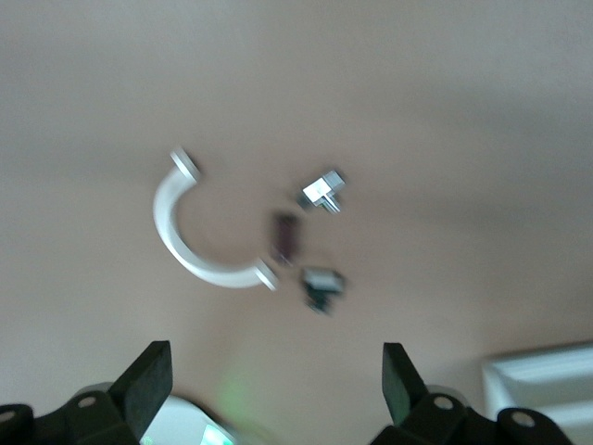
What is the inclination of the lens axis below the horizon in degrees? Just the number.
64
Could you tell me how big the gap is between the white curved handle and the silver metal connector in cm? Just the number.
8.9
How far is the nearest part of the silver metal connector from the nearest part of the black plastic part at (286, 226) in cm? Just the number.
1.5
